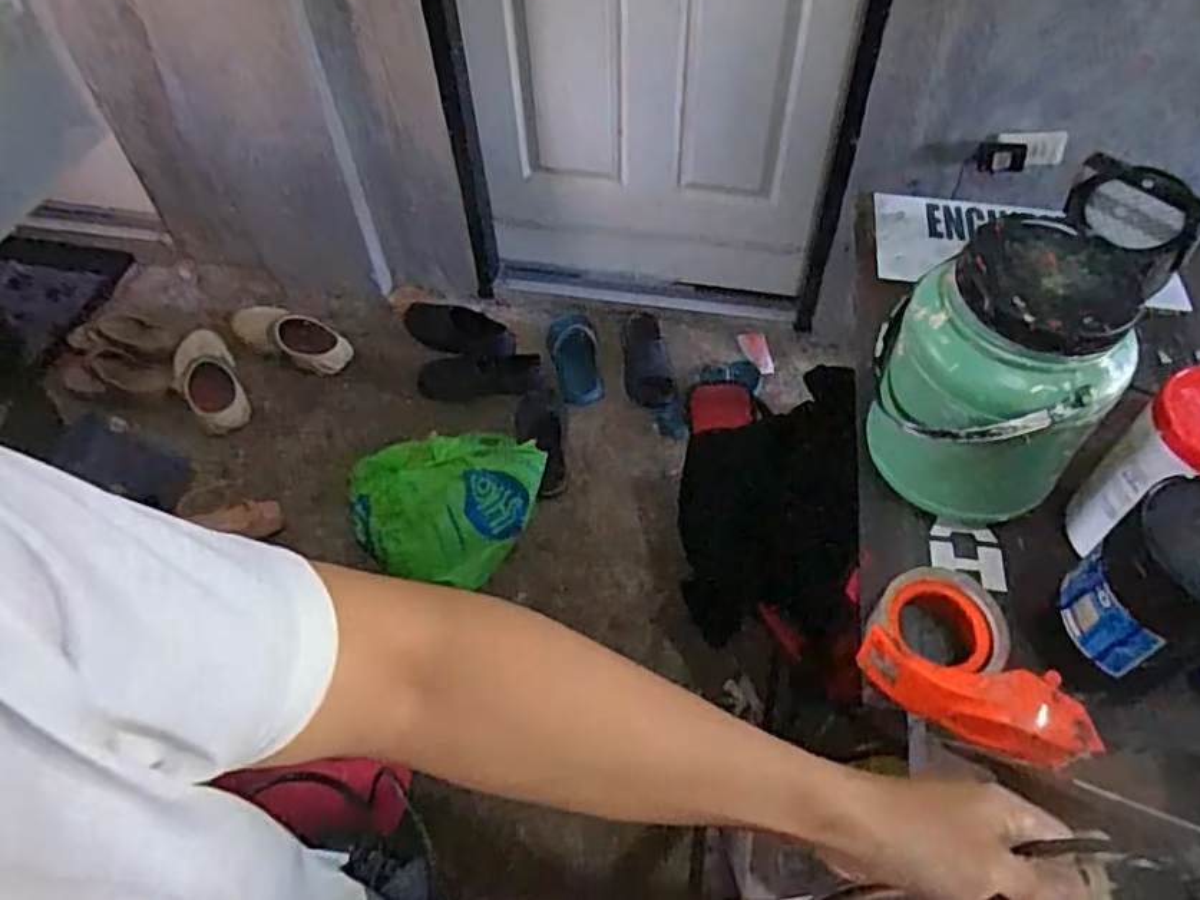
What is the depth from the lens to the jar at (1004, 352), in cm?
61.9
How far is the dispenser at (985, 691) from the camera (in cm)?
56.7
